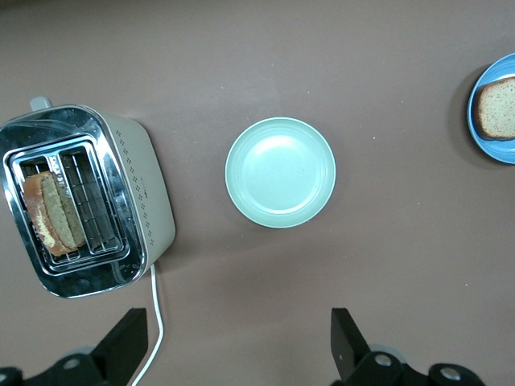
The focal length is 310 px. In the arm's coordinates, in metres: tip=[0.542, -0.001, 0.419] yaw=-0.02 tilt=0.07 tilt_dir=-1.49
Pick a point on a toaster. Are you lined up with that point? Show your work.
Toaster: pixel (99, 153)
Going straight down, the gripper lands at: (253, 195)
Error right in the image ≈ -0.191 m
Error up in the image ≈ 0.084 m
Image right, in the arm's axes = (cos(yaw), sin(yaw)) = (cos(-0.02), sin(-0.02)) = (1.000, -0.020)
Image up, in the arm's axes = (-sin(yaw), cos(yaw)) = (0.020, 1.000)
Move = error right × image right + error up × image up = -0.191 × (1.000, -0.020) + 0.084 × (0.020, 1.000) = (-0.189, 0.088) m
New position = tip + move = (0.542, -0.001) + (-0.189, 0.088) = (0.353, 0.087) m
Distance to move = √((-0.189)² + 0.088²) = 0.208 m
Lined up (within 0.02 m)? 0.208 ≥ 0.02, so no
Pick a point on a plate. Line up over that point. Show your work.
Plate: pixel (279, 166)
Going straight down, the gripper lands at: (253, 195)
Error right in the image ≈ 0.049 m
Error up in the image ≈ 0.052 m
Image right, in the arm's axes = (cos(yaw), sin(yaw)) = (cos(-0.02), sin(-0.02)) = (1.000, -0.020)
Image up, in the arm's axes = (-sin(yaw), cos(yaw)) = (0.020, 1.000)
Move = error right × image right + error up × image up = 0.049 × (1.000, -0.020) + 0.052 × (0.020, 1.000) = (0.050, 0.051) m
New position = tip + move = (0.542, -0.001) + (0.050, 0.051) = (0.592, 0.050) m
Distance to move = √(0.050² + 0.051²) = 0.071 m
Already lined up (within 0.02 m)? 0.071 ≥ 0.02, so no
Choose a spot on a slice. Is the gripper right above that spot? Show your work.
Slice: pixel (51, 208)
Going straight down, the gripper lands at: (253, 195)
Error right in the image ≈ -0.234 m
Error up in the image ≈ 0.021 m (as if seen from straight overhead; perspective puts the point's pixel below the landing spot)
Image right, in the arm's axes = (cos(yaw), sin(yaw)) = (cos(-0.02), sin(-0.02)) = (1.000, -0.020)
Image up, in the arm's axes = (-sin(yaw), cos(yaw)) = (0.020, 1.000)
Move = error right × image right + error up × image up = -0.234 × (1.000, -0.020) + 0.021 × (0.020, 1.000) = (-0.234, 0.026) m
New position = tip + move = (0.542, -0.001) + (-0.234, 0.026) = (0.308, 0.025) m
Distance to move = √((-0.234)² + 0.026²) = 0.235 m
Lined up (within 0.02 m)? 0.235 ≥ 0.02, so no
